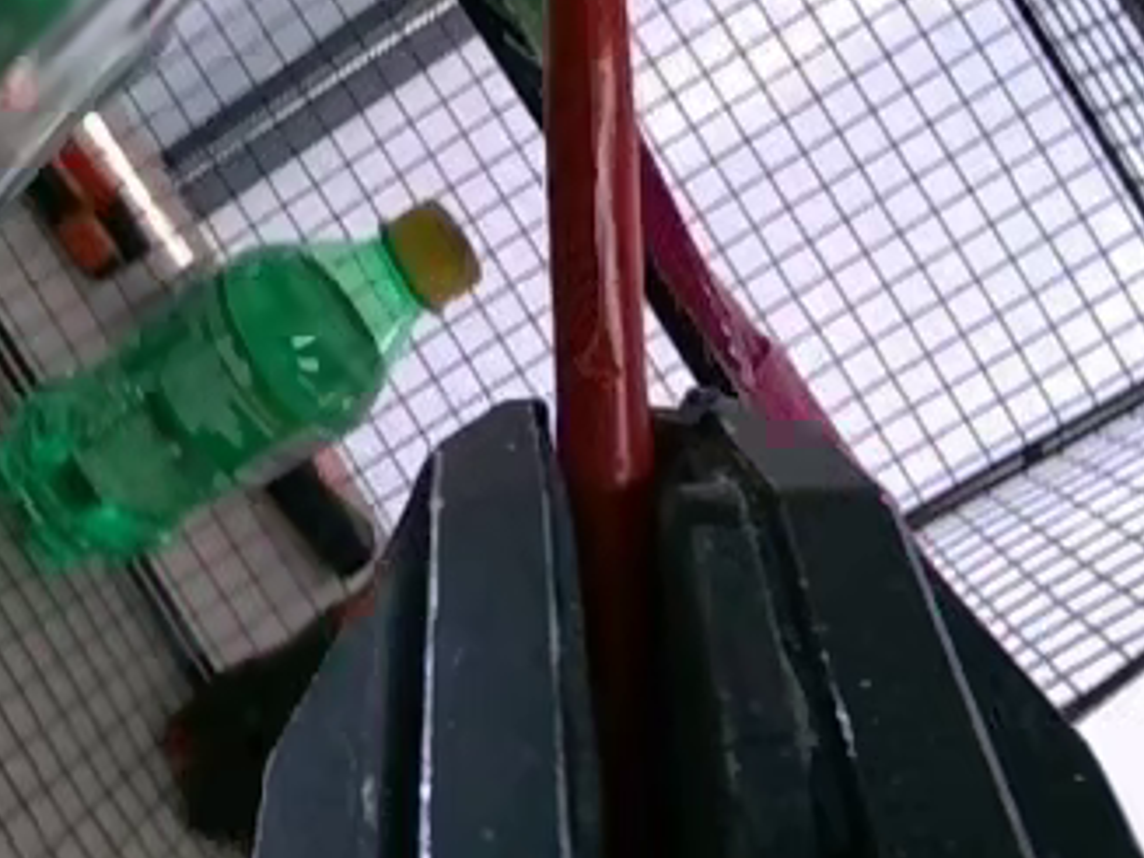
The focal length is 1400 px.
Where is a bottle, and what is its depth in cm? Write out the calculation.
Position in the image: (264, 362)
Opposite edges: (7, 510), (467, 242)
Size in the image = √((467 - 7)² + (510 - 242)²) = 532 px
Physical size ≈ 15.9 cm
Depth = focal length · physical size / size in the image = 1400 · 15.9 / 532 = 41.8 cm
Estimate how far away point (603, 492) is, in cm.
8.3
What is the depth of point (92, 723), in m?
0.41
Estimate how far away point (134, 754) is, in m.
0.41
